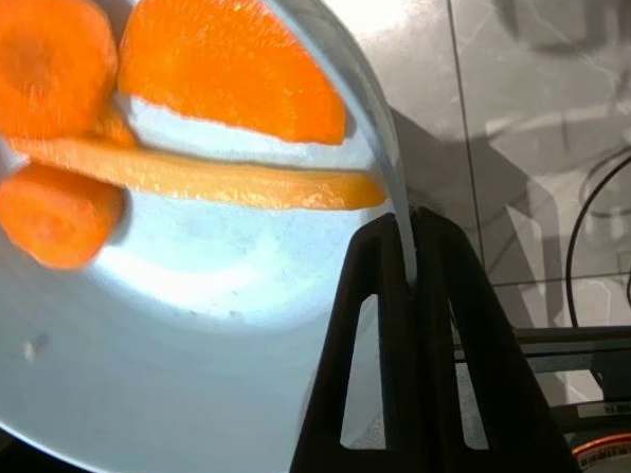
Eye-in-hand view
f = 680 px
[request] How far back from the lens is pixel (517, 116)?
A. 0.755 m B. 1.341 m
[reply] A
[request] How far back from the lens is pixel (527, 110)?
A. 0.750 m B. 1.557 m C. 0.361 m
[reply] A
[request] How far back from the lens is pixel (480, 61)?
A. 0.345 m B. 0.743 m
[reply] B
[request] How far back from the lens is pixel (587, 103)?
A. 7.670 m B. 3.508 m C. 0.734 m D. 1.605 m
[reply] C
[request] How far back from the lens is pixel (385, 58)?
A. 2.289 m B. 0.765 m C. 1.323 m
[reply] B
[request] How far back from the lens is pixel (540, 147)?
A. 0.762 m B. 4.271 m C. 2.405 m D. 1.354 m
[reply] A
